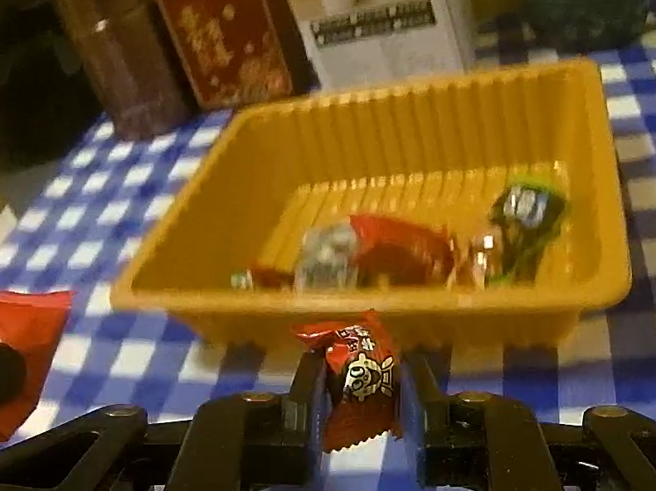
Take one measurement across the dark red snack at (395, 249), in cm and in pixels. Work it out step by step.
Actual size ≈ 5.5 cm
Edges: (357, 249), (450, 249)
Size in pixels = 450 − 357 = 93 px
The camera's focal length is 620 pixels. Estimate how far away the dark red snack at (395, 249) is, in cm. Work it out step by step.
Depth = focal length × actual size / size in pixels = 620 × 5.5 / 93 = 36.7 cm
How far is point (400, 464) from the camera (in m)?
0.275
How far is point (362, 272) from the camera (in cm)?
35.1
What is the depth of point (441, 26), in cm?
50.3
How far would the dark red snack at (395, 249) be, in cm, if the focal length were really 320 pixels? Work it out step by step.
Depth = focal length × actual size / size in pixels = 320 × 5.5 / 93 = 18.9 cm
